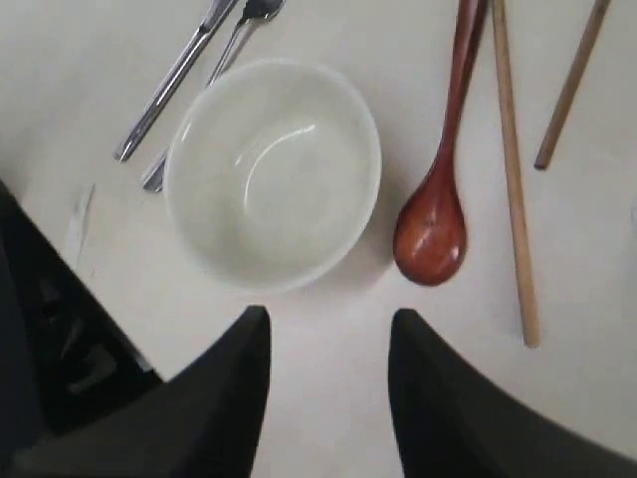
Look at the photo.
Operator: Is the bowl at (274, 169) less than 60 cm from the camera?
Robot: yep
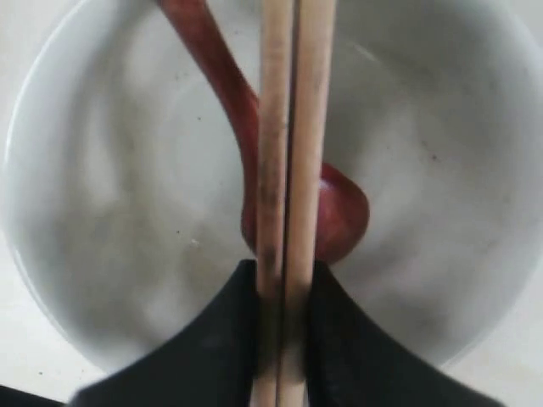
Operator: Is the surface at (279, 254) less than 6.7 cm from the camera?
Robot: nope
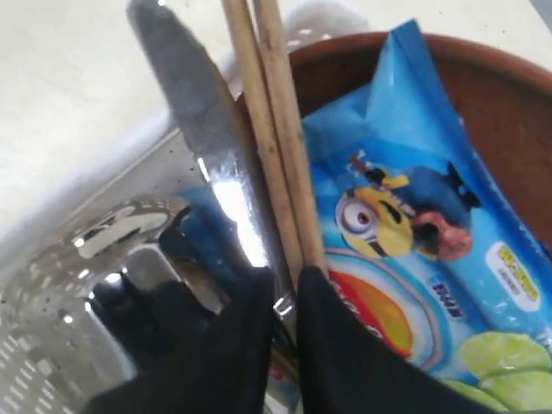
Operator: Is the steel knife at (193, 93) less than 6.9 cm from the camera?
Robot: nope
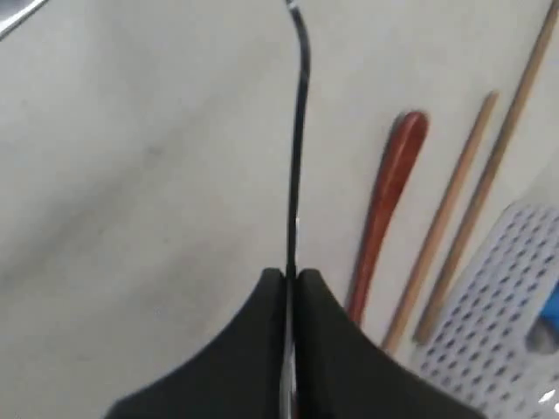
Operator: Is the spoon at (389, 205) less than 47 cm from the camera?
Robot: yep
